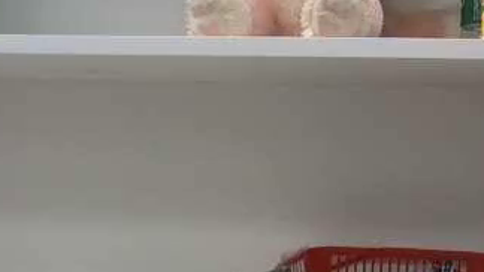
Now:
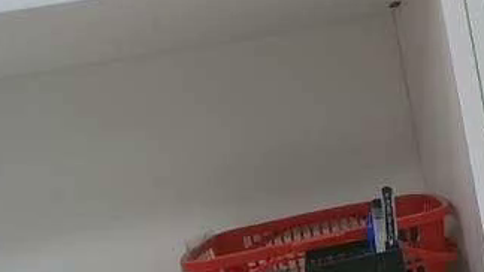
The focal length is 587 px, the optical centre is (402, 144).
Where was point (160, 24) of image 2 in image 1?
[300, 71]
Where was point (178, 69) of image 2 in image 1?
[309, 101]
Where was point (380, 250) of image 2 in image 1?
out of view
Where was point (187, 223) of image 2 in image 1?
[289, 232]
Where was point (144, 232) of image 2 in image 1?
[253, 231]
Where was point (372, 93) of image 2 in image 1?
[470, 155]
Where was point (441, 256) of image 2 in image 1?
out of view
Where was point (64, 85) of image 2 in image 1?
[218, 97]
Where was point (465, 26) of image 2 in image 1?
out of view
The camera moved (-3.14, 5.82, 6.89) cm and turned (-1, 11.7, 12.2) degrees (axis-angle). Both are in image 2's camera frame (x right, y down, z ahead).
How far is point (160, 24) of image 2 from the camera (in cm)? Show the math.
Match in image 1: (300, 71)
Lens distortion: small
Without the rotation = (300, 71) rotated by (1, -11.7, -12.2) degrees = (155, 94)
Parallax in y = 94 - 24 = 70 px
Pixels from centre = 94 - 144 = -50 px
Depth = (focal length * move down - pixels from centre * move ahead) / parallax = (587 * 5.82 - (-50) * 6.89) / 70 = (3416.34 - (-344.5)) / 70 = 3760.84 / 70 = 53.7 cm
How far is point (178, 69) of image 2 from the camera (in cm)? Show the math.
Match in image 1: (309, 101)
Lens distortion: small
Without the rotation = (309, 101) rotated by (1, -11.7, -12.2) degrees = (172, 123)
Parallax in y = 123 - 69 = 54 px
Pixels from centre = 123 - 144 = -21 px
Depth = (focal length * move down - pixels from centre * move ahead) / parallax = (587 * 5.82 - (-21) * 6.89) / 54 = (3416.34 - (-144.69)) / 54 = 3561.03 / 54 = 65.9 cm
